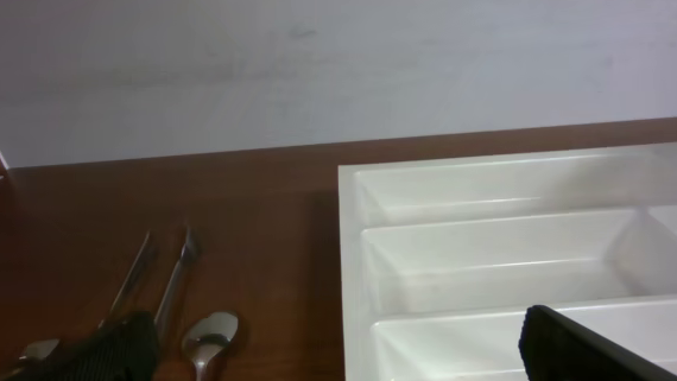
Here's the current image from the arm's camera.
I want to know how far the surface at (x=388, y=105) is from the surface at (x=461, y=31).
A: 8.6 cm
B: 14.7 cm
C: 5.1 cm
B

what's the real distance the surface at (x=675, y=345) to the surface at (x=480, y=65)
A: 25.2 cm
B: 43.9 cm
B

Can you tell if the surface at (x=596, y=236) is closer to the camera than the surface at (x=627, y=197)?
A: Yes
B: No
A

